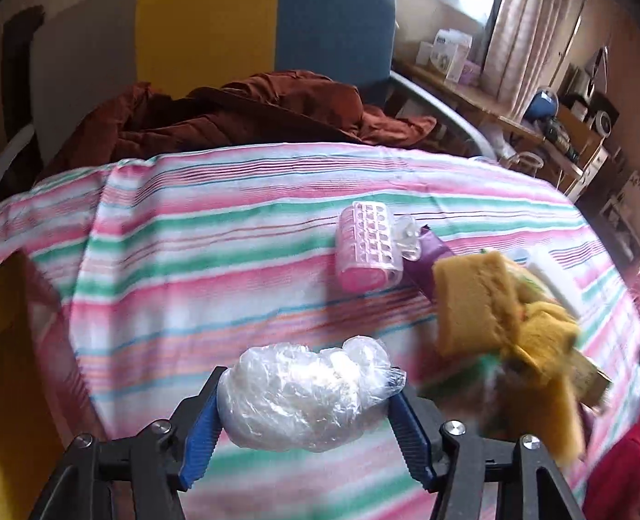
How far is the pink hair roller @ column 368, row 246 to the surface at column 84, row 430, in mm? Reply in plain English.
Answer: Around 225 mm.
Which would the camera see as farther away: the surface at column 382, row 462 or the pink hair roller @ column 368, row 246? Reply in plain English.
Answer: It's the pink hair roller @ column 368, row 246.
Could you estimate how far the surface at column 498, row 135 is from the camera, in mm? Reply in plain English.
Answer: The depth is 855 mm.
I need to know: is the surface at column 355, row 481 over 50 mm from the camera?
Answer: yes
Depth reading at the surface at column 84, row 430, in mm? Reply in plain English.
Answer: Close to 101 mm.
